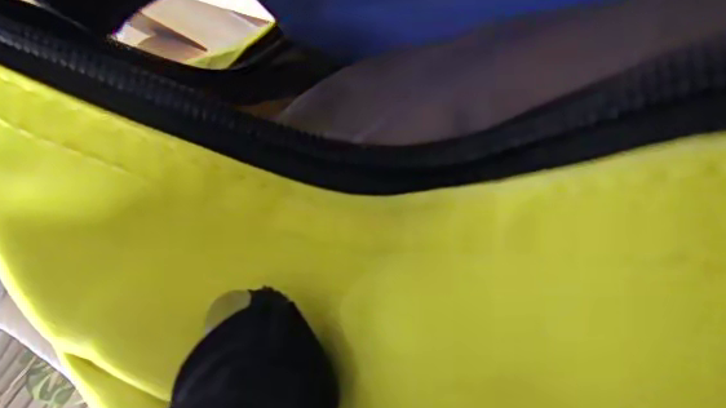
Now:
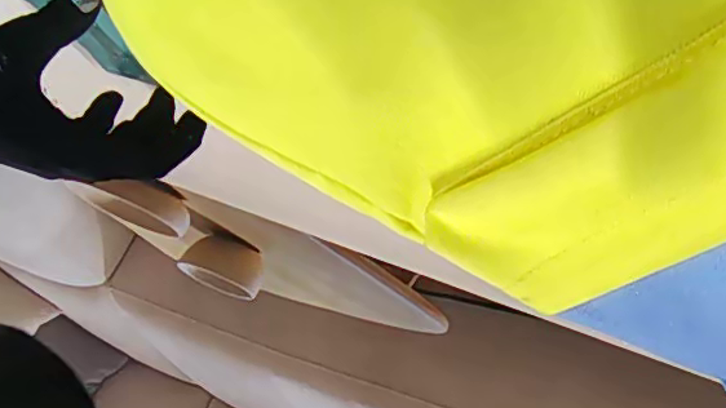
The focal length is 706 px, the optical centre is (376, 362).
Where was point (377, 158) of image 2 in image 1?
out of view
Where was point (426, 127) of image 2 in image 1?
out of view
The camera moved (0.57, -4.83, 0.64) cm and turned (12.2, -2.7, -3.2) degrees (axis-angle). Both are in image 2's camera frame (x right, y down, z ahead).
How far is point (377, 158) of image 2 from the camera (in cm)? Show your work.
Same point in image 1: out of view, so can't triangulate
Estimated depth ~ 23.3 cm
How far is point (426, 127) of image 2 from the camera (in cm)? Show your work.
Same point in image 1: out of view, so can't triangulate
Estimated depth ~ 21.4 cm
